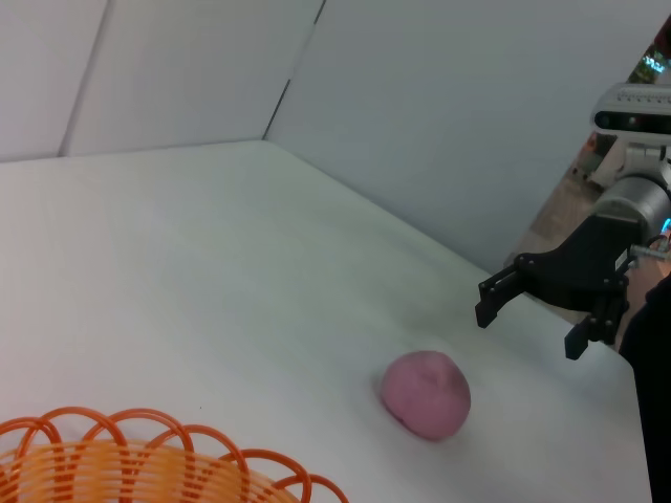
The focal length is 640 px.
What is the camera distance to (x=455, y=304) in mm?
699

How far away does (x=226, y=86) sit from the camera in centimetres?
74.3

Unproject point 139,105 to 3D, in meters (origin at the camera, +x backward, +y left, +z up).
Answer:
(-0.623, 0.183, 0.145)

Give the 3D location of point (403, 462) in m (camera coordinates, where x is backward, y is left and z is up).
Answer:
(-0.417, -0.048, -0.135)

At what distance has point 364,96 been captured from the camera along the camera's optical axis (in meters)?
0.856

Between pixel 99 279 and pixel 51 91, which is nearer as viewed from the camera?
pixel 99 279

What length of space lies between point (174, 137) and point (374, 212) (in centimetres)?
28.6

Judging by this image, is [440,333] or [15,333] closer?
[15,333]

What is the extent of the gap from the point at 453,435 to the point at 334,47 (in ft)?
1.855

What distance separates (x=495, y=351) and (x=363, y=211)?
27.8 cm

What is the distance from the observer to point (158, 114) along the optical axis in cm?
65.7

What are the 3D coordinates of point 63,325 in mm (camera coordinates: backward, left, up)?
(-384, 158, -42)

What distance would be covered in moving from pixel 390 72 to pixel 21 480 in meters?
0.695

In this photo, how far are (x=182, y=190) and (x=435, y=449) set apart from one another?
348mm

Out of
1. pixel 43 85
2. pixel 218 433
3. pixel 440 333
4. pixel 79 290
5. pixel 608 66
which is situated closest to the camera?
pixel 218 433

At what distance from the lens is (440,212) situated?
2.820 ft

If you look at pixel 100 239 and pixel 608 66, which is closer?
pixel 100 239

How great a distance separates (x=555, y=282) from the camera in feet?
1.488

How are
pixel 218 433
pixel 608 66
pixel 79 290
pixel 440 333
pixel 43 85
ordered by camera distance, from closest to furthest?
pixel 218 433, pixel 79 290, pixel 43 85, pixel 440 333, pixel 608 66

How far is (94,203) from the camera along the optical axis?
52.8 cm

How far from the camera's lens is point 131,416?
315 mm

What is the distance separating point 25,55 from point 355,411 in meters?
0.353

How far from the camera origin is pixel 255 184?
73.7 cm
